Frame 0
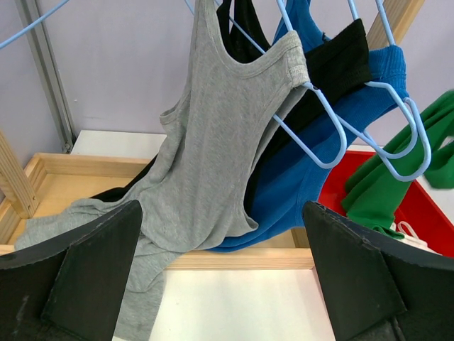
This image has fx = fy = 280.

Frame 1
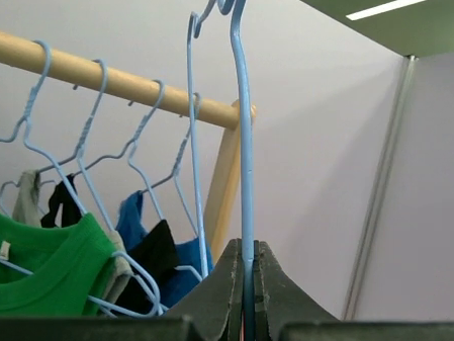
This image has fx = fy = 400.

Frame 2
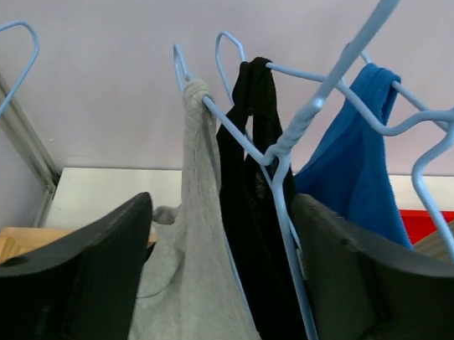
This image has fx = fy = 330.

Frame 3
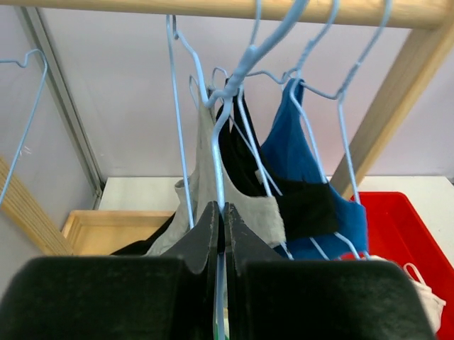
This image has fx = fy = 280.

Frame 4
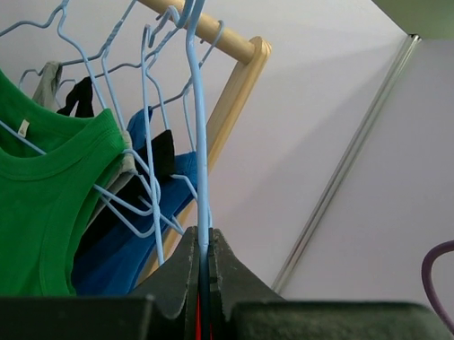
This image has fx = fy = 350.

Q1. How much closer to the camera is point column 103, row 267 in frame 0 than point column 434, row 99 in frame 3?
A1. 23.8 in

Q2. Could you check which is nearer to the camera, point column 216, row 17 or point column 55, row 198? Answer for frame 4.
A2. point column 55, row 198

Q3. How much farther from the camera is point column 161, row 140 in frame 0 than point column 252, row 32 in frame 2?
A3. 12.5 in

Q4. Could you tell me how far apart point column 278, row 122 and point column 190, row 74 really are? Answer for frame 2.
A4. 11.3 in

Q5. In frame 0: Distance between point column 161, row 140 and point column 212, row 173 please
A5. 16.5 in

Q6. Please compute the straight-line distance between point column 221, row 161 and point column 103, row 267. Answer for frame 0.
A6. 10.2 in

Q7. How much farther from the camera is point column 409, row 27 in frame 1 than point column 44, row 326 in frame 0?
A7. 108.9 in

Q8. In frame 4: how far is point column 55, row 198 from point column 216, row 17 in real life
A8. 23.8 in

